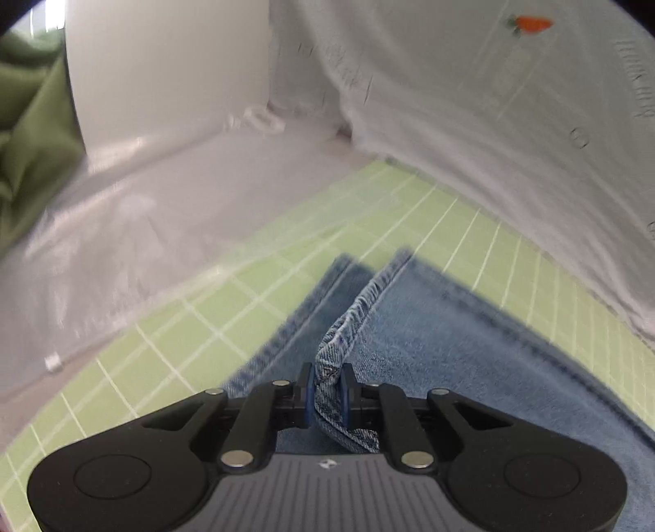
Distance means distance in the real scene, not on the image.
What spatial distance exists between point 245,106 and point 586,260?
704 mm

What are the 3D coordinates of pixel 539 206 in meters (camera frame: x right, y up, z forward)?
(0.348, 0.149, 0.396)

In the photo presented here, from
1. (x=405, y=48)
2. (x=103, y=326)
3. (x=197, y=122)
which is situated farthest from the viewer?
(x=197, y=122)

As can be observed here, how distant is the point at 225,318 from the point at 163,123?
0.39 m

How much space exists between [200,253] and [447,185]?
1.289 ft

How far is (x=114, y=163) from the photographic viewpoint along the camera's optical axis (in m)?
0.34

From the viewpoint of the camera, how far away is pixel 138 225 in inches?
11.86

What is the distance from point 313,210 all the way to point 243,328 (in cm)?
17.9

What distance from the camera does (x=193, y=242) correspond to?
11.71 inches

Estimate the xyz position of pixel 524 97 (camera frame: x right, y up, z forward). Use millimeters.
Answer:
(295, 298, 310)

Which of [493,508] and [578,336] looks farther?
[578,336]

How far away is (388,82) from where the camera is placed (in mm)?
425

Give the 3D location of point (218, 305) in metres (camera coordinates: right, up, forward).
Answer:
(-0.097, -0.008, 0.257)

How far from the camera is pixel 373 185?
16.69 inches

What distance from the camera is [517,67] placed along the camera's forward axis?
0.918 ft

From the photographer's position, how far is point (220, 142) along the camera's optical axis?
0.45 meters

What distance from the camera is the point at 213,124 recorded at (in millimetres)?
466

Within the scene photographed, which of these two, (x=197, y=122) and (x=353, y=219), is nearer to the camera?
(x=353, y=219)

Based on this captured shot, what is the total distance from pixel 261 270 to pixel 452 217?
288 mm

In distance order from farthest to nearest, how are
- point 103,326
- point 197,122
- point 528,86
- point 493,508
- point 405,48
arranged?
point 197,122 > point 405,48 > point 528,86 > point 103,326 > point 493,508

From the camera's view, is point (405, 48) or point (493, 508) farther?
point (405, 48)

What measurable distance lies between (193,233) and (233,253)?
5.8cm

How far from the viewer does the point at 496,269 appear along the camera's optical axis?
35.1 centimetres
